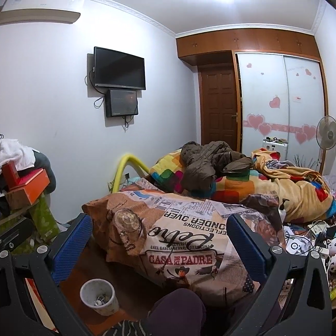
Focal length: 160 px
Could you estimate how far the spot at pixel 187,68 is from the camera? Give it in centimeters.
272 cm.
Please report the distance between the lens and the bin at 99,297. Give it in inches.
25 in.
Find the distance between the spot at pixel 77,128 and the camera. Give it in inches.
48 in.
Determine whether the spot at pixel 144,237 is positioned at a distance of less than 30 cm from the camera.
No.
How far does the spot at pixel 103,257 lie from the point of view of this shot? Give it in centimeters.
97 cm.
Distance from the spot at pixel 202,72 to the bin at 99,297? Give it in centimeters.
370 cm.
